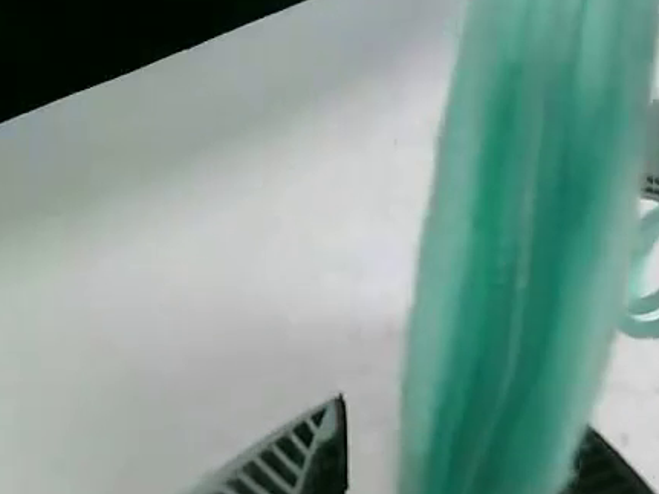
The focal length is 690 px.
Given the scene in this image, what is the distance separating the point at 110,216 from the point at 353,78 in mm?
150

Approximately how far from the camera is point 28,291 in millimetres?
350

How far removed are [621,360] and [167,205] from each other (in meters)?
0.232

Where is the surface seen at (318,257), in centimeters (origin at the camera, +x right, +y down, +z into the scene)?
(-0.5, 0.5, 32.3)

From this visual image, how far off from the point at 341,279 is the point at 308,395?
0.189ft

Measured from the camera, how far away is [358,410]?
272 mm

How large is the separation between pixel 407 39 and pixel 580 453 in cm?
33.4

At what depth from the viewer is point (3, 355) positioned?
1.082 ft

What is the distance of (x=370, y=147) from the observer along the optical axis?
35.8 cm

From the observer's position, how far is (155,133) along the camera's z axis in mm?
399

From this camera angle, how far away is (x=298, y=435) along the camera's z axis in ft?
0.384

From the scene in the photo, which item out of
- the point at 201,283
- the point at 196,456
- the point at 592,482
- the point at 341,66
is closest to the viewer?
the point at 592,482

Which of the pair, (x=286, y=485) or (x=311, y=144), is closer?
(x=286, y=485)

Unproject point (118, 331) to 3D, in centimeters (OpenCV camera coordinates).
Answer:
(-9.6, 3.9, 32.3)

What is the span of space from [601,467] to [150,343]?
24.7 centimetres

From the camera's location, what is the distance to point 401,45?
0.399m

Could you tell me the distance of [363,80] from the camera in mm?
389

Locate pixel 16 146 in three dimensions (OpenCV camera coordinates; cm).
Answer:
(-17.9, -5.7, 41.8)

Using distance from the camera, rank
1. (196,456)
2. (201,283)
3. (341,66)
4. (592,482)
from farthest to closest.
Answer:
(341,66)
(201,283)
(196,456)
(592,482)

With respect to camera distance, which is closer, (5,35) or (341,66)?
(341,66)

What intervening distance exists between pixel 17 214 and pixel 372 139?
0.631 feet

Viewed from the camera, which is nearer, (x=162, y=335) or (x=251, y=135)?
(x=162, y=335)

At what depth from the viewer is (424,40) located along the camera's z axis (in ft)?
1.304
